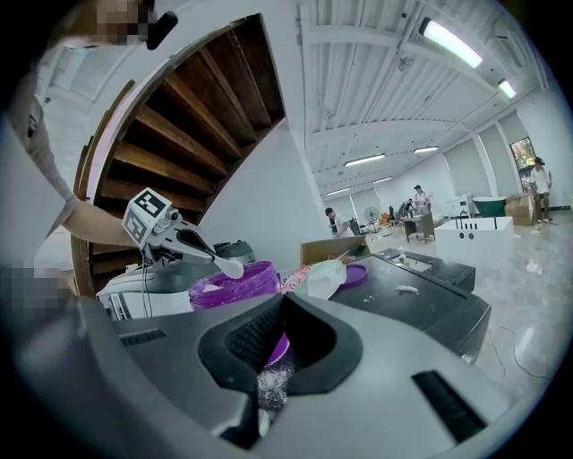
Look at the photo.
Of the point at (295, 184) and the point at (167, 283), the lower depth value goes to the point at (167, 283).
Of the point at (205, 267) and the point at (250, 176), the lower depth value goes to the point at (205, 267).
Of the point at (185, 167) and the point at (271, 117), the lower depth value goes to the point at (185, 167).
The distance separating the point at (250, 176) and the point at (167, 283) is roughly 1455 mm.
From the lens, the point at (243, 117) is about 1133 mm away.
